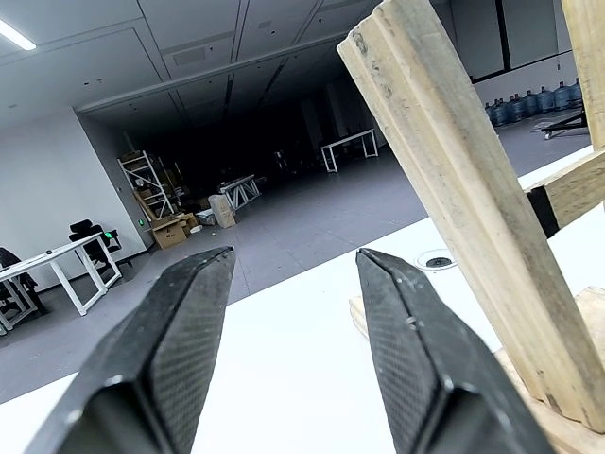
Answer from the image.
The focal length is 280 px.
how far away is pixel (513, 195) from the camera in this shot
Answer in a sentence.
Pixel (513, 195) appears at a camera distance of 11.8 centimeters.
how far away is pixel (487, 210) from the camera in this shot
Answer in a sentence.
Pixel (487, 210) appears at a camera distance of 12.0 centimeters.
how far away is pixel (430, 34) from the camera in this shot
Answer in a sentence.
Pixel (430, 34) appears at a camera distance of 11.0 centimeters.
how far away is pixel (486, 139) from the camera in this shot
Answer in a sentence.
Pixel (486, 139) appears at a camera distance of 11.5 centimeters.
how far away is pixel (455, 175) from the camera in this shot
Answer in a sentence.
Pixel (455, 175) appears at a camera distance of 12.3 centimeters.
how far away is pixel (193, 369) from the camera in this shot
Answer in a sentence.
Pixel (193, 369) appears at a camera distance of 6.8 centimeters.
